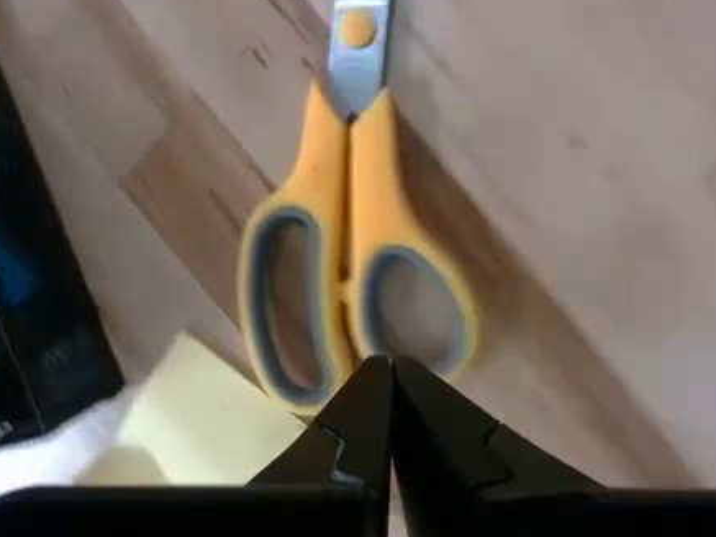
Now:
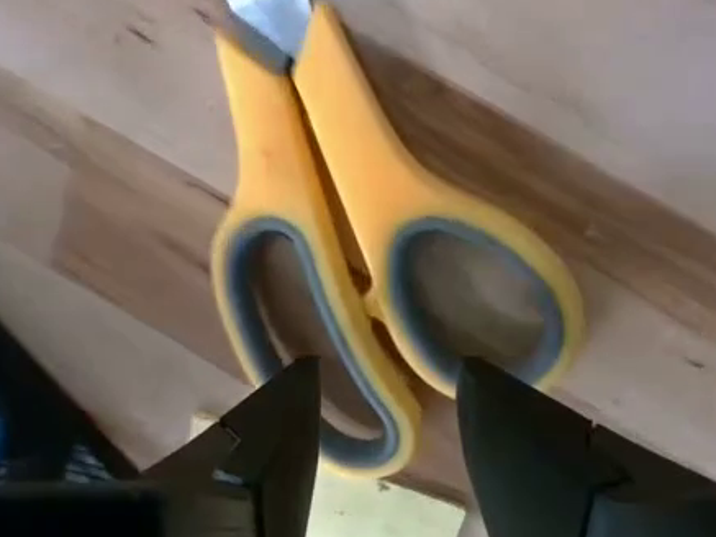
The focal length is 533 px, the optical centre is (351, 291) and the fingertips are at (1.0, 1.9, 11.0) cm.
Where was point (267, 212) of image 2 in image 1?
[300, 205]
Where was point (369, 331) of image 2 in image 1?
[336, 309]
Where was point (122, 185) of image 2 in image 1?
[200, 148]
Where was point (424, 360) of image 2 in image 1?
[367, 342]
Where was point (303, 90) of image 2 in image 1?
[355, 138]
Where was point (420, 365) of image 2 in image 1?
[364, 344]
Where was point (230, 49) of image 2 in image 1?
[317, 94]
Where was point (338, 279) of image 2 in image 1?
[331, 267]
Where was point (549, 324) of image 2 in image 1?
[455, 345]
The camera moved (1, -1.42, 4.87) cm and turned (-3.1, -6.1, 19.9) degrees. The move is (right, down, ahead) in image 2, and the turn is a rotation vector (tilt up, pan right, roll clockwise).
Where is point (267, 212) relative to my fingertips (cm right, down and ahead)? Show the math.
In image 1: (300, 205)
Lens distortion: small
Corrected for the turn = (300, 205) rotated by (3.1, 6.1, -19.9) degrees = (324, 189)
Parallax in x = 324 - 267 = 57 px
Pixels from centre = 324 - 351 = -27 px
Depth = (focal length * move right - pixels from centre * move ahead) / parallax = (533 * 1 - (-27) * 4.87) / 57 = (533 - (-131.49)) / 57 = 664.49 / 57 = 11.7 cm
Right of the camera = (x - centre x) * depth / focal length = (267 - 351) * 11.7 / 533 = -1.8 cm
Down from the camera = (y - centre y) * depth / focal length = (212 - 291) * 11.7 / 533 = -1.7 cm
From the fingertips = (right, down, depth) - fingertips = (-1.8, -1.7, 11.7) - (1.0, 1.9, 11.0) = (-2.8, -3.6, 0.7) cm
If I closed now, would that point be between the fingertips? no
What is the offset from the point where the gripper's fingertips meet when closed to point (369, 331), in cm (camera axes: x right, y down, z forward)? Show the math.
In image 1: (336, 309)
Lens distortion: small
Corrected for the turn = (336, 309) rotated by (3.1, 6.1, -19.9) degrees = (394, 275)
Parallax in y = 275 - 331 = -56 px
Pixels from centre = 275 - 291 = -16 px
Depth = (focal length * move down - pixels from centre * move ahead) / parallax = (533 * (-1.42) - (-16) * 4.87) / (-56) = (-756.86 - (-77.92)) / (-56) = -678.94 / (-56) = 12.1 cm
Right of the camera = (x - centre x) * depth / focal length = (369 - 351) * 12.1 / 533 = 0.4 cm
Down from the camera = (y - centre y) * depth / focal length = (331 - 291) * 12.1 / 533 = 0.9 cm
From the fingertips = (right, down, depth) - fingertips = (0.4, 0.9, 12.1) - (1.0, 1.9, 11.0) = (-0.6, -1.0, 1.1) cm
If I closed now, would that point be between the fingertips? maybe
